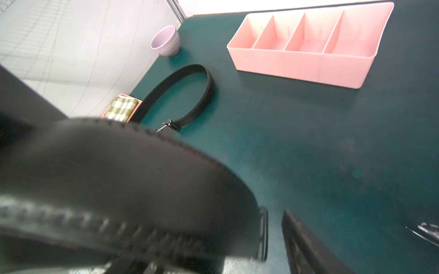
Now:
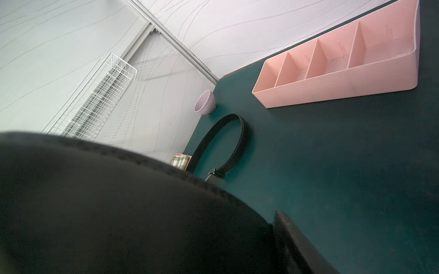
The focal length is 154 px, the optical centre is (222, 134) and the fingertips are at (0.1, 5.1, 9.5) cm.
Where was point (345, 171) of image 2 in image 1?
[292, 143]
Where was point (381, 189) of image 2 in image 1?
[314, 161]
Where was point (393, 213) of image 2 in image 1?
[316, 178]
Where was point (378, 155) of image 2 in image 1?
[319, 135]
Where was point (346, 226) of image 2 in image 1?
[282, 185]
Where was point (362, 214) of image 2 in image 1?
[295, 177]
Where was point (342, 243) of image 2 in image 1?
[276, 196]
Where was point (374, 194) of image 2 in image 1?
[308, 164]
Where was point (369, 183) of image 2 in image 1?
[307, 155]
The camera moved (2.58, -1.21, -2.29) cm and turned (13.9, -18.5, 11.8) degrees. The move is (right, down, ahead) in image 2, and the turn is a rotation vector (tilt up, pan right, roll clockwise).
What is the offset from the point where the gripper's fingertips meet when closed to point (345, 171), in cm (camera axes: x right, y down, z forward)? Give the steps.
Same point in image 1: (292, 143)
Lens distortion: small
Corrected for the turn = (292, 143) rotated by (-13.9, 18.5, -11.8) degrees = (375, 164)
Shift in x = 375 - 345 = 30 px
Pixels from centre = 375 - 222 = 153 px
Depth = (focal length * move right - pixels from centre * move ahead) / shift = (154 * 2.58 - 153 * (-2.29)) / 30 = (397.32 - (-350.37)) / 30 = 747.69 / 30 = 24.9 cm
Right of the camera ~ 20.0 cm
Down from the camera ~ 5.5 cm
Offset = (right, down, depth) - fingertips = (20.0, 5.5, 24.9) - (0.1, 5.1, 9.5) = (19.9, 0.4, 15.4) cm
Between the fingers? no
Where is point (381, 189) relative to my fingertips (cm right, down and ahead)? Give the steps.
Same point in image 1: (314, 161)
Lens distortion: small
Corrected for the turn = (314, 161) rotated by (-13.9, 18.5, -11.8) degrees = (424, 184)
Shift in x = 424 - 381 = 43 px
Pixels from centre = 424 - 222 = 202 px
Depth = (focal length * move right - pixels from centre * move ahead) / shift = (154 * 2.58 - 202 * (-2.29)) / 43 = (397.32 - (-462.58)) / 43 = 859.9 / 43 = 20.0 cm
Right of the camera ~ 20.8 cm
Down from the camera ~ 6.7 cm
Offset = (right, down, depth) - fingertips = (20.8, 6.7, 20.0) - (0.1, 5.1, 9.5) = (20.7, 1.6, 10.5) cm
Between the fingers? no
